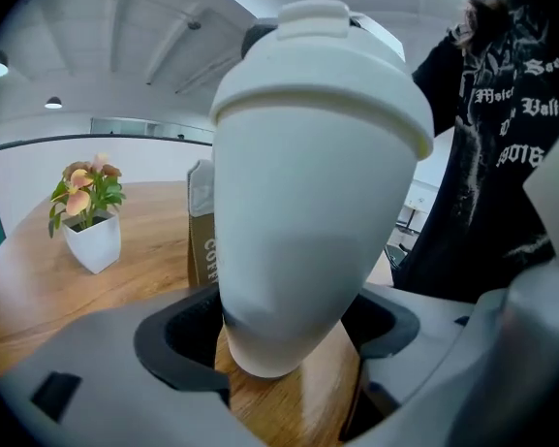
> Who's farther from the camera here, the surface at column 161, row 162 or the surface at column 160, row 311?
the surface at column 161, row 162
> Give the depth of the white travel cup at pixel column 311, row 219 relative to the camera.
59 millimeters
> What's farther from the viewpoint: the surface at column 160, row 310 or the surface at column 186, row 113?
the surface at column 186, row 113
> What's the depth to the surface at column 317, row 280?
71 millimeters
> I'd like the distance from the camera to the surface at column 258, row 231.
66 millimeters
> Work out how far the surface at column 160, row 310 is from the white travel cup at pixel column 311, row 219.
108 millimeters
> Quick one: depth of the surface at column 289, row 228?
62 millimeters
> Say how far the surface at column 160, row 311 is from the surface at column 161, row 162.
877 millimeters
